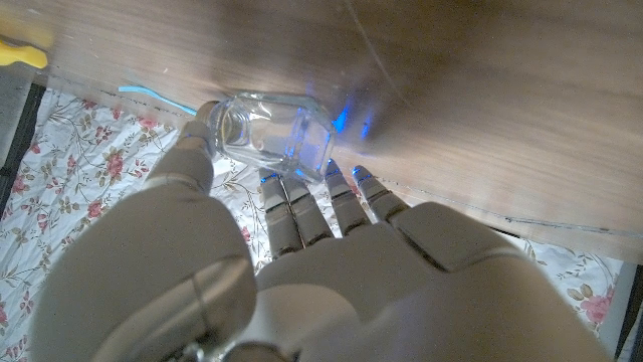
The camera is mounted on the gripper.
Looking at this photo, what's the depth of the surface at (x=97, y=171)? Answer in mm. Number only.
632
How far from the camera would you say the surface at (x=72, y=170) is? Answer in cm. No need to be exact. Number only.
64
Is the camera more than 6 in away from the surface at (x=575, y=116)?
no
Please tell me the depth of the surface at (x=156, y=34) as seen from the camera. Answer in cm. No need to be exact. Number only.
10
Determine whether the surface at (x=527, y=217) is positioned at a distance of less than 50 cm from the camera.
yes
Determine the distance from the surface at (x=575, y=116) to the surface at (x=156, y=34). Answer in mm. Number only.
162
